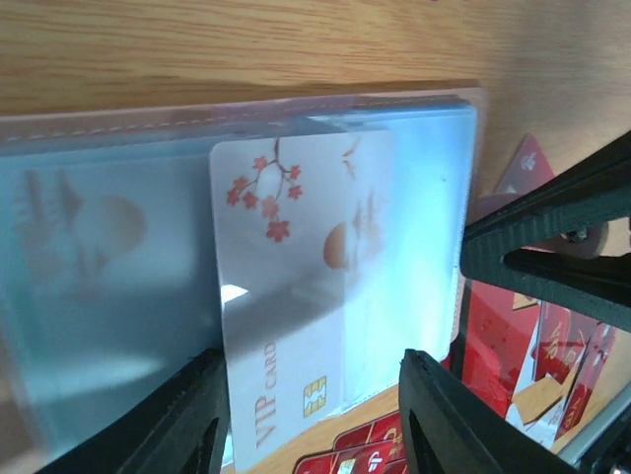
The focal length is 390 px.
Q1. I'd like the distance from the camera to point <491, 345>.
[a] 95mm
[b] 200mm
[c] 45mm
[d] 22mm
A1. b

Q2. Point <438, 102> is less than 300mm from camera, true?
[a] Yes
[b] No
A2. a

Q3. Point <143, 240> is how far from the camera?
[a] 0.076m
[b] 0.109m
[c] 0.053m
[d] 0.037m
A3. a

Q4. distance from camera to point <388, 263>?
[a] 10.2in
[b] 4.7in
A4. b

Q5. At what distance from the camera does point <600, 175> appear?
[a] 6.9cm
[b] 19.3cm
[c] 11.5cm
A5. c

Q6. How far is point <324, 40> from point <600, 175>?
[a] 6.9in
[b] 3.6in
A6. b

